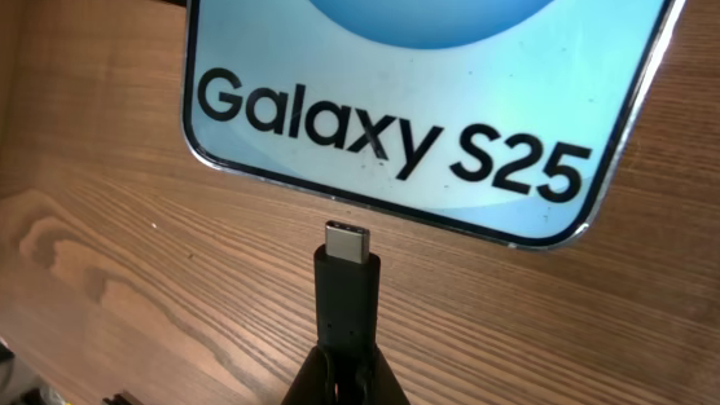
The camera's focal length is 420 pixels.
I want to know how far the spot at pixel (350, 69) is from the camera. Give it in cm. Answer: 6.5 cm
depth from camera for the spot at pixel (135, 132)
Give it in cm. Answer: 48.2 cm
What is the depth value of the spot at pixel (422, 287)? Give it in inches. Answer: 12.1 in
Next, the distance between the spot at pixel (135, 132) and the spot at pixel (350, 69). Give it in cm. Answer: 49.6 cm
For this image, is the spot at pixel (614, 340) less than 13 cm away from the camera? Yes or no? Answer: no
